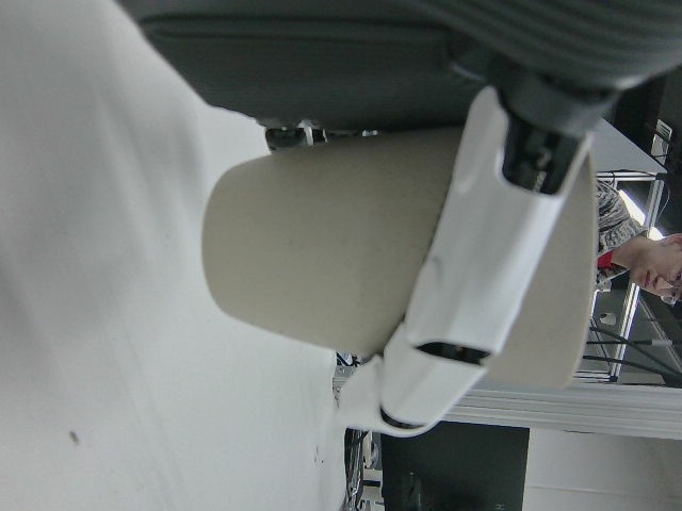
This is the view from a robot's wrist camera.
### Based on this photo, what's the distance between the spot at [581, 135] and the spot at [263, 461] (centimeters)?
42.7 cm

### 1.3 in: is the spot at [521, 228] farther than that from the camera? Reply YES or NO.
YES

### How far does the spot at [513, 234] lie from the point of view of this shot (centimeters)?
8.0 cm

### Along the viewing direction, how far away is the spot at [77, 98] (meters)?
0.209 m

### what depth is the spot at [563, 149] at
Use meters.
0.075 m

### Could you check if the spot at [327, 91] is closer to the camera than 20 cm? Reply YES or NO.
YES

